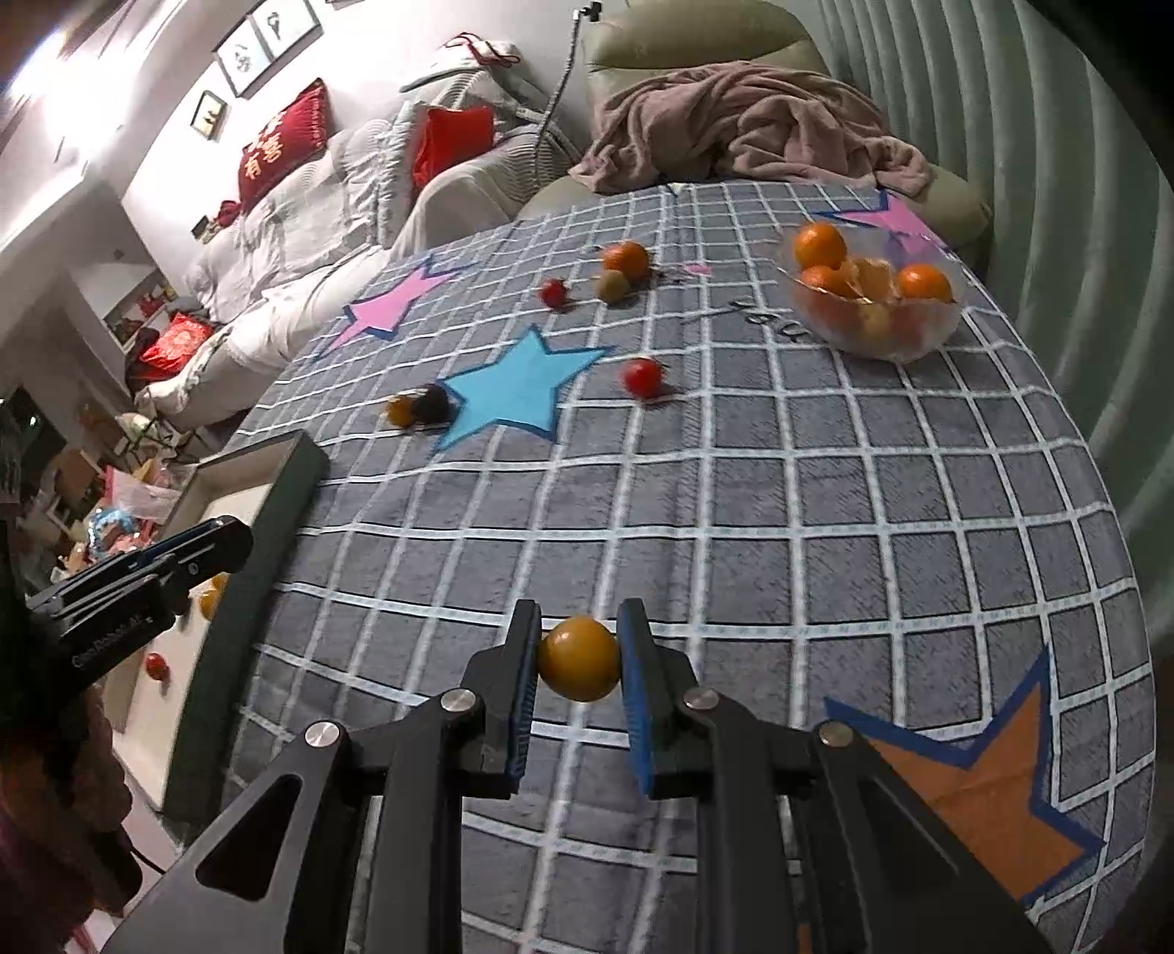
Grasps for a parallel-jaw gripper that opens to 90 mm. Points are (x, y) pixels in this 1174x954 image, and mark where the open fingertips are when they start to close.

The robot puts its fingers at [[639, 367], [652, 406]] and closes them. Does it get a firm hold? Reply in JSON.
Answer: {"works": true}

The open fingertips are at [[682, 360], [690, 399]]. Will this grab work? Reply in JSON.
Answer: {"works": false, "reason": "misses"}

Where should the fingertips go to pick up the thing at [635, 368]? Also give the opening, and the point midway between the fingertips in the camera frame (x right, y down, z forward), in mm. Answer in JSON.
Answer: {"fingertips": [[602, 405], [685, 366]], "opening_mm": 53, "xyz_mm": [38, -65, 244]}

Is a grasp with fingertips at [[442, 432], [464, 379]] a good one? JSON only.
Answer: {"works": false, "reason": "slips"}

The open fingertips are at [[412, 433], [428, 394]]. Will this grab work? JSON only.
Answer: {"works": true}

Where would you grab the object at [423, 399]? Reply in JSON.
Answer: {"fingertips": [[384, 424], [462, 396]]}

